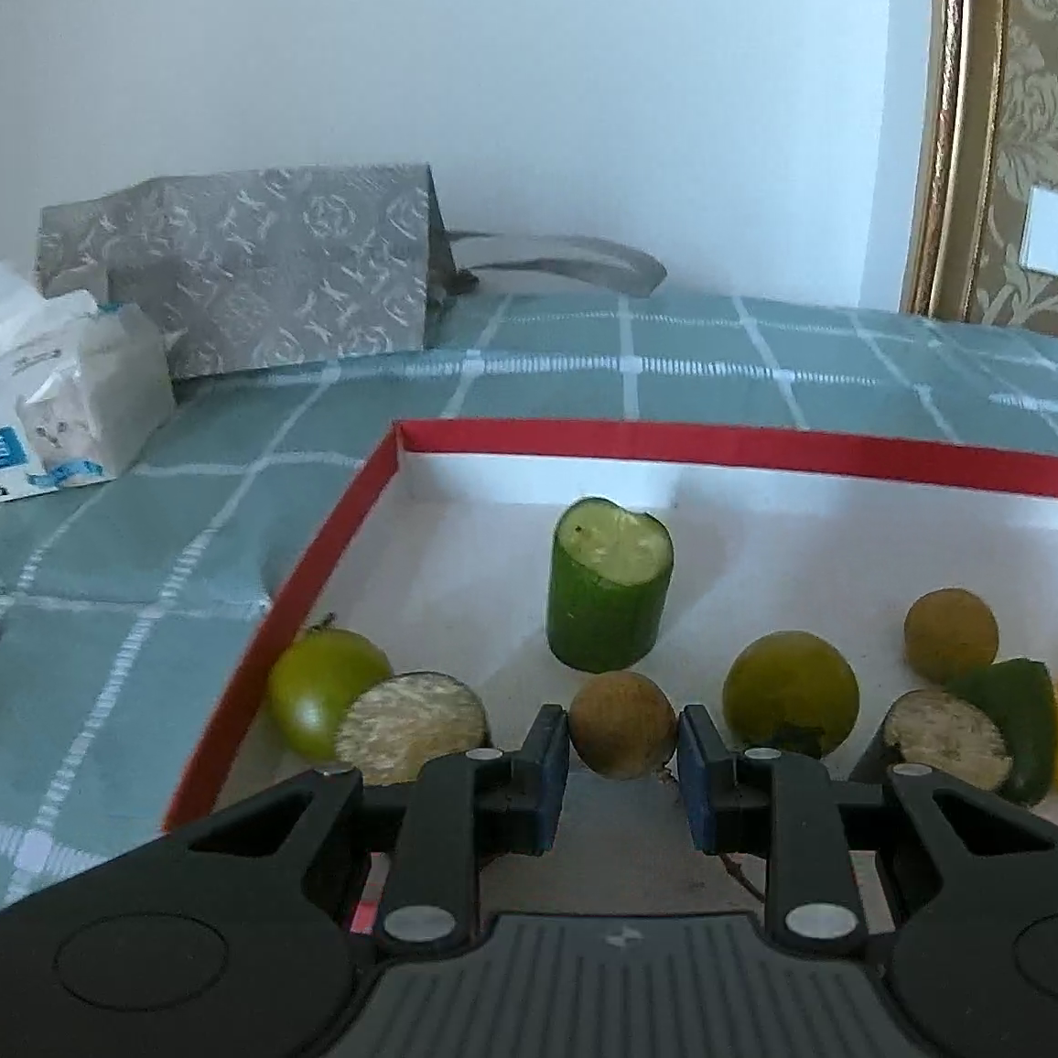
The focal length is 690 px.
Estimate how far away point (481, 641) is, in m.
0.206
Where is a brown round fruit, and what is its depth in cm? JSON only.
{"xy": [620, 718], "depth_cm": 14.3}
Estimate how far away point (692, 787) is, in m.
0.112
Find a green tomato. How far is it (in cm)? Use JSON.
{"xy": [326, 669], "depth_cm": 15.1}
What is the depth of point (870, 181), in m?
0.613
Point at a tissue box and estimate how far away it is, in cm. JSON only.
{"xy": [67, 409], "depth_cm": 24.8}
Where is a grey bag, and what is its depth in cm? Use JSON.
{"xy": [280, 264], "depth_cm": 35.2}
